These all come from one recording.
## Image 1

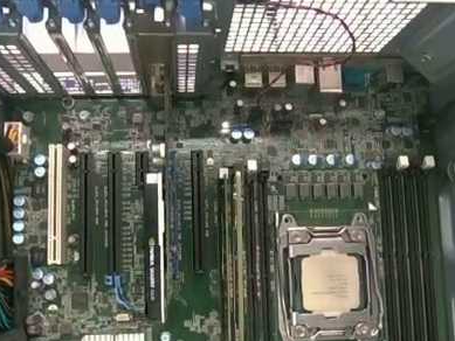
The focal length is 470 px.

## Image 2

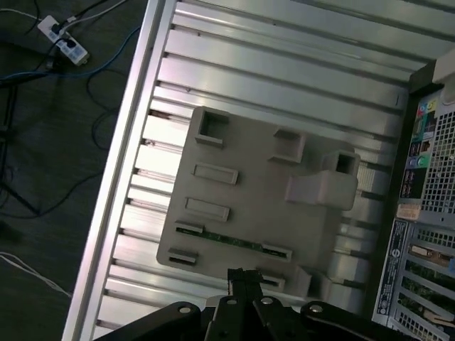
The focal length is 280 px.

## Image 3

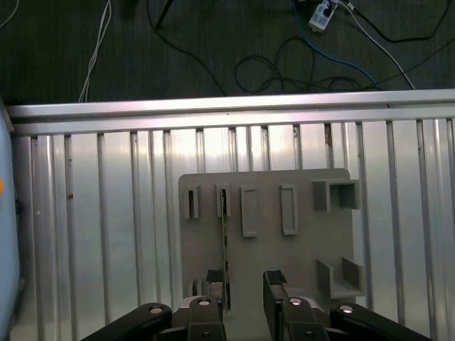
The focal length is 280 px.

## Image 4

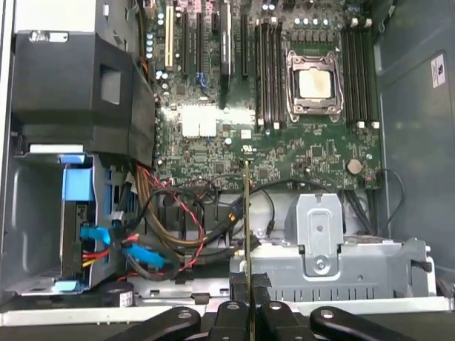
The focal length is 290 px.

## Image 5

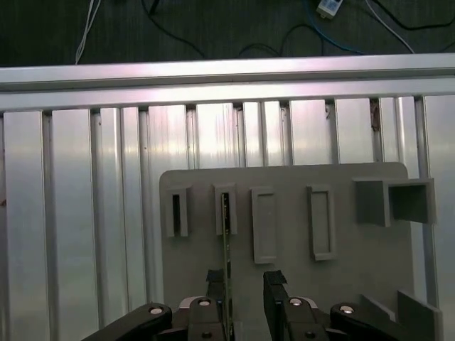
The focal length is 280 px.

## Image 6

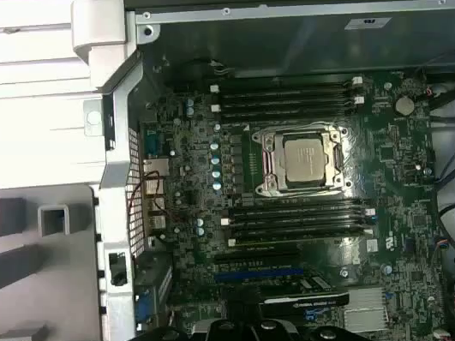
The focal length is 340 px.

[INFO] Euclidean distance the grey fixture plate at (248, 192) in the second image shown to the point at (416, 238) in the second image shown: 207 mm.
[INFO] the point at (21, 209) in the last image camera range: 357 mm.
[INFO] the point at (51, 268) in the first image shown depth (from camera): 328 mm.
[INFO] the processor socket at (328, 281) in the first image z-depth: 339 mm.
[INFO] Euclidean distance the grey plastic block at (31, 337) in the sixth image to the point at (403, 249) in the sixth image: 394 mm.
